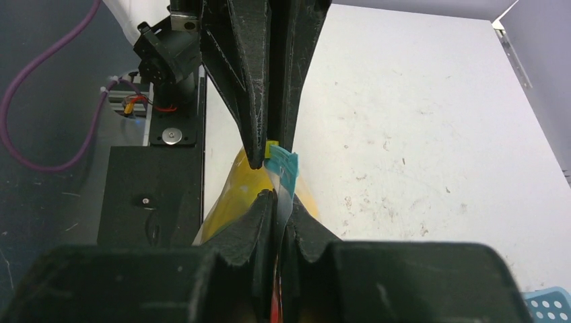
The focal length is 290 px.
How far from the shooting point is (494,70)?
67.4cm

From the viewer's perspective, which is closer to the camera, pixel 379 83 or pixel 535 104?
pixel 379 83

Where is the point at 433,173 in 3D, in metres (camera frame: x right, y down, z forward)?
(0.271, 0.023, 0.526)

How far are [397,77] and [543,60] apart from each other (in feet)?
1.214

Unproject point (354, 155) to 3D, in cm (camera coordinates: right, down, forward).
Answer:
(12.4, -0.9, 51.1)

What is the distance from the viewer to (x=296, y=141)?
50.1 cm

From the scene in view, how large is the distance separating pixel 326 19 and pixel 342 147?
31.6 cm

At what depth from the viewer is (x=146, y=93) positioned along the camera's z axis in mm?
475

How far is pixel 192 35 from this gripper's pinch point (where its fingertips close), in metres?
0.315

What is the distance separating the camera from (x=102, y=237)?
0.383 m

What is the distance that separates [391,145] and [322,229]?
482 millimetres

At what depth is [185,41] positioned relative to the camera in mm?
373

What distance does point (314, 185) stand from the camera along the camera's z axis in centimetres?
47.4

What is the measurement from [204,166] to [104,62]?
257 millimetres

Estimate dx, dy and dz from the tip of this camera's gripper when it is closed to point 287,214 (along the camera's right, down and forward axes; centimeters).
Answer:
(0.5, 0.2, -3.9)

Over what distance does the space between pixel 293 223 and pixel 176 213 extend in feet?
1.169

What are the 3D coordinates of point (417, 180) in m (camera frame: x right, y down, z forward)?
(0.236, 0.034, 0.514)

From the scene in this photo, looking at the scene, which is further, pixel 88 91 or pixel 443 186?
pixel 443 186

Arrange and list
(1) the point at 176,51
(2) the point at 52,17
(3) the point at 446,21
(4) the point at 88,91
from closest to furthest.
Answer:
(1) the point at 176,51, (4) the point at 88,91, (2) the point at 52,17, (3) the point at 446,21

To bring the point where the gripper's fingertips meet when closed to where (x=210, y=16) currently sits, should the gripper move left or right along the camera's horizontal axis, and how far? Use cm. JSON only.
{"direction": "left", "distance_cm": 3.4}

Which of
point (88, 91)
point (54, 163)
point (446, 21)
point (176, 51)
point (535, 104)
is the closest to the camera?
point (176, 51)

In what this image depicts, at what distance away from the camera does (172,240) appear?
400 mm

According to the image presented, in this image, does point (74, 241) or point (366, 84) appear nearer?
point (74, 241)

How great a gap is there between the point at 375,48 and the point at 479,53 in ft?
0.897

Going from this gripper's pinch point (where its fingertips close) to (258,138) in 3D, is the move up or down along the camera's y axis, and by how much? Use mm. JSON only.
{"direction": "up", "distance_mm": 29}

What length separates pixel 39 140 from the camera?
42.1 cm

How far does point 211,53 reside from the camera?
159mm
